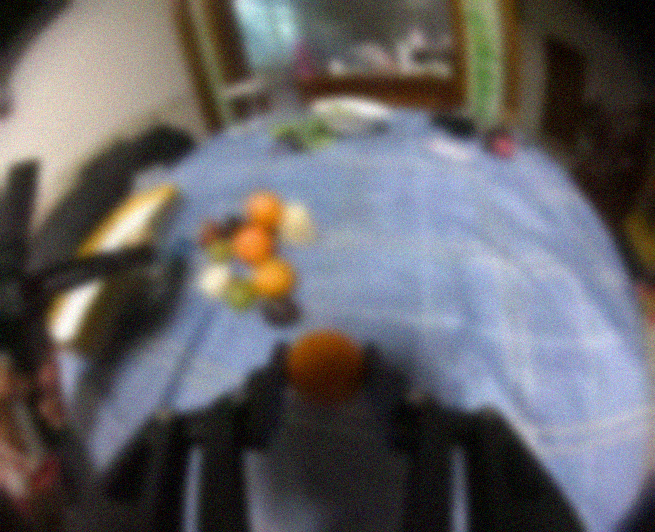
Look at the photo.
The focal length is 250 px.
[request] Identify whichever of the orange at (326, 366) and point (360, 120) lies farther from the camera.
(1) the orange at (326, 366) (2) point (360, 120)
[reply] 2
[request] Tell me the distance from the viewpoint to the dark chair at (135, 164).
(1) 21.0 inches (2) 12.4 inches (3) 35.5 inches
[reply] 3
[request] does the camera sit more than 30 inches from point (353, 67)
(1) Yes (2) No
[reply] 1
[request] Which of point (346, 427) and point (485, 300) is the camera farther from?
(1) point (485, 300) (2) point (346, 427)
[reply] 1
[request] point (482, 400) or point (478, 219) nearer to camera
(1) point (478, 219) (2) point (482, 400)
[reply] 2
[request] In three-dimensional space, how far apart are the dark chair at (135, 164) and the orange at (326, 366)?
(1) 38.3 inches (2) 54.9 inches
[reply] 2
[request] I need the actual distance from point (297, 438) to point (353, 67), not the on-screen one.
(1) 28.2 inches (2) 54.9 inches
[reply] 2
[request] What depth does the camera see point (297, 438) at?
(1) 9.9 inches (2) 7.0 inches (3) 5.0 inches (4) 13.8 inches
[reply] 3
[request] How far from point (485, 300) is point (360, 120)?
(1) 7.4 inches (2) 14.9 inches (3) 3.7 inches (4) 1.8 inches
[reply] 2
